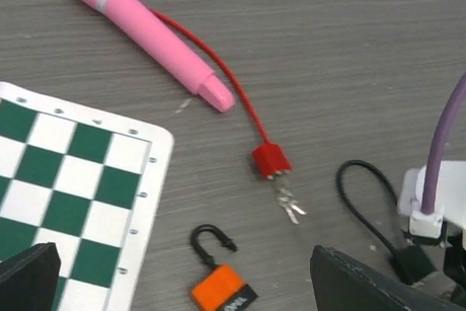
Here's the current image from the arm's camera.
The orange padlock seen at column 223, row 295 lies ahead of the gripper tips, along the gripper axis, by 0.09m.
The arm's lateral step to align the jaws with the orange padlock seen at column 223, row 295 is 0.03m right.
